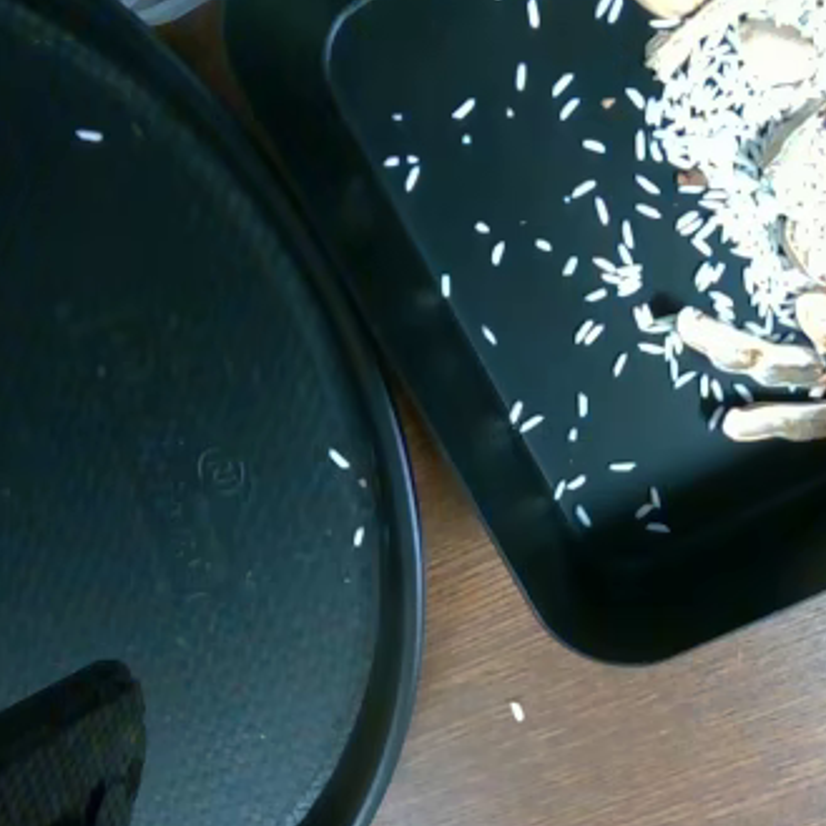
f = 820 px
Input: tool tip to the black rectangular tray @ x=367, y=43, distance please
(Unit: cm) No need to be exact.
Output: Around 17 cm to the black rectangular tray @ x=367, y=43.
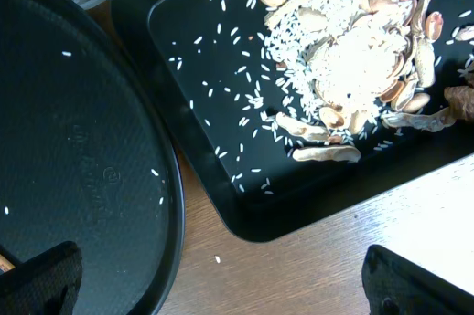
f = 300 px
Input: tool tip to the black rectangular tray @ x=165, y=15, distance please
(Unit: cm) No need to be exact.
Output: Around 17 cm to the black rectangular tray @ x=165, y=15.
